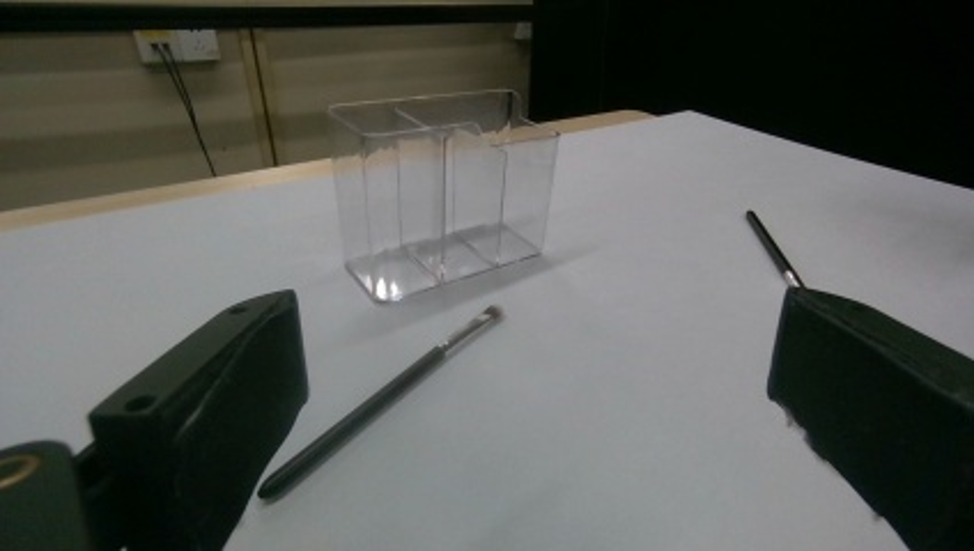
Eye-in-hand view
The organizer sits 26.4 cm from the camera.
The physical width of the organizer comes out to 12.9 cm.
